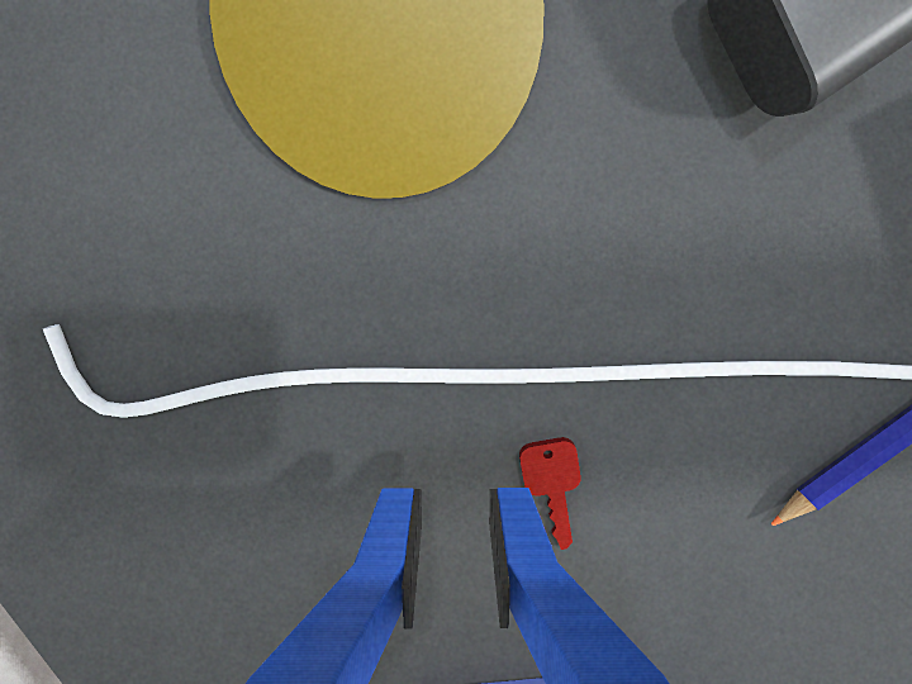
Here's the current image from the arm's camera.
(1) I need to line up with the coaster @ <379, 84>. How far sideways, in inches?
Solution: 1.0 to the left
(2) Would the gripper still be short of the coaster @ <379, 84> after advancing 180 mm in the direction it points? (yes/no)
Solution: No.
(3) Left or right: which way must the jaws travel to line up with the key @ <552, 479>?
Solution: right
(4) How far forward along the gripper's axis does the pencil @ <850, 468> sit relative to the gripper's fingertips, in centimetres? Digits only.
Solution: 7.8
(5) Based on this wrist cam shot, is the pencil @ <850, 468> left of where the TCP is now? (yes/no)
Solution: No.
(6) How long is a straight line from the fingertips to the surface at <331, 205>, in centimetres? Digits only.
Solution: 11.6
